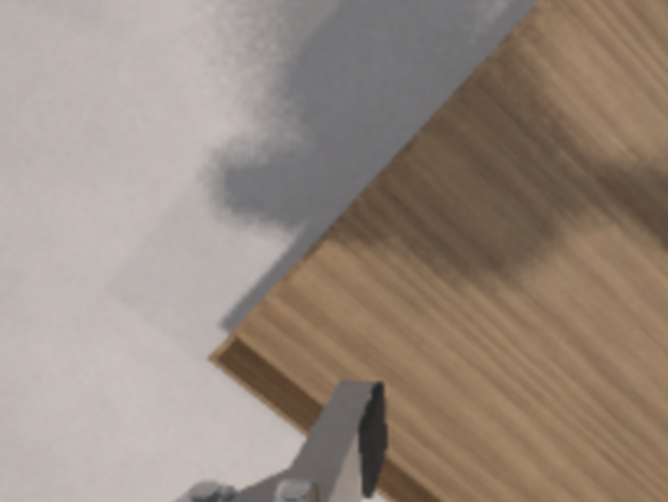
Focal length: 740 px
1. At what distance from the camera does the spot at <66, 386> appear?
313 millimeters
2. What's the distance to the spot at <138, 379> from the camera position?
304 millimeters
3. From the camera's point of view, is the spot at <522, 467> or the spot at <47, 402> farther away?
the spot at <47, 402>
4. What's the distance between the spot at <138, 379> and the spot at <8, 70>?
115 millimeters
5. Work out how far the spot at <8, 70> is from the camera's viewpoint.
274 millimeters
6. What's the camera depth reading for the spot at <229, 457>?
306 millimeters
